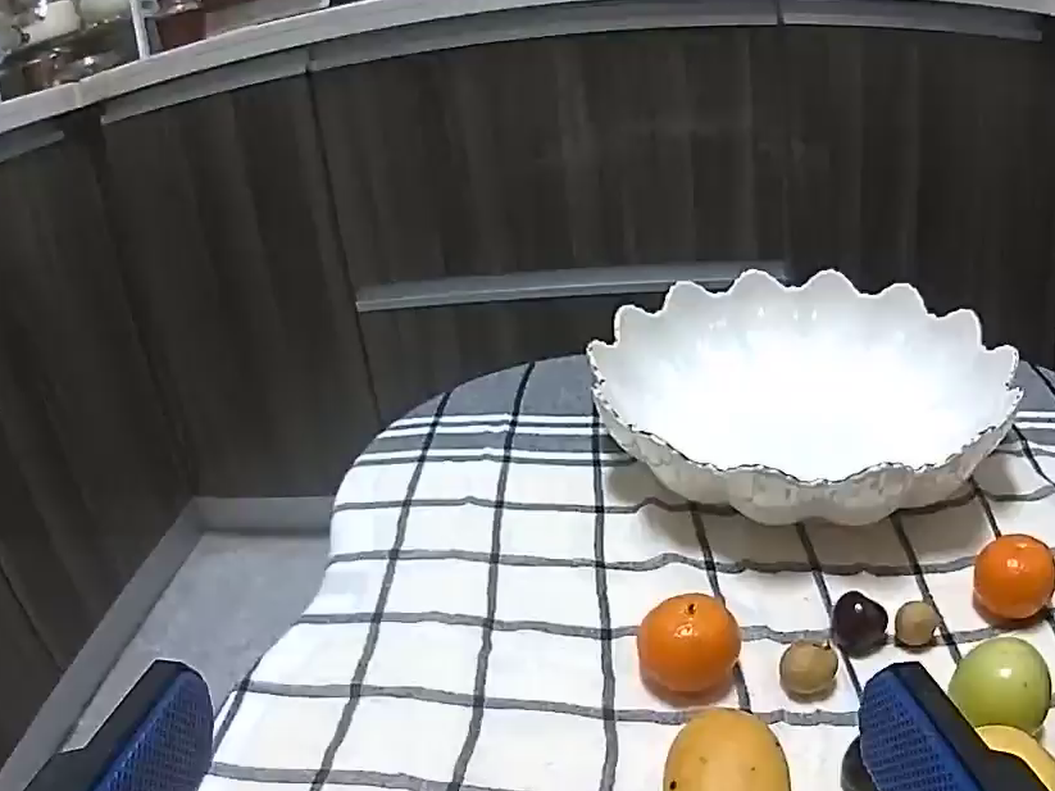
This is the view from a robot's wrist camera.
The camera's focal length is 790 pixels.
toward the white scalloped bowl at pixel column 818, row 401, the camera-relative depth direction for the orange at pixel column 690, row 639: farther
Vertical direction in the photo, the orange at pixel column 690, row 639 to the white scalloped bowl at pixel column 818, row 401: up.
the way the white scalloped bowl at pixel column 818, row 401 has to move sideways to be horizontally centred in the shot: left.
